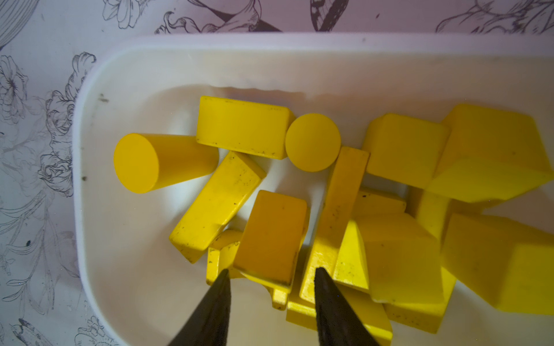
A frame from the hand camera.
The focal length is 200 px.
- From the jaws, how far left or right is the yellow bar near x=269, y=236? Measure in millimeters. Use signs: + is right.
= -2
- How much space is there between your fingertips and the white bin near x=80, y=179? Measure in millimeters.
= 117
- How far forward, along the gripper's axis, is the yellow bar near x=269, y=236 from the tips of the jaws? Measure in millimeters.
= 12
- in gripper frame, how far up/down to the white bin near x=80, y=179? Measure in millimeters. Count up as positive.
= 34
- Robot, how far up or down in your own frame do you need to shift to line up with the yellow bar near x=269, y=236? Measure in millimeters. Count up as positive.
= 15
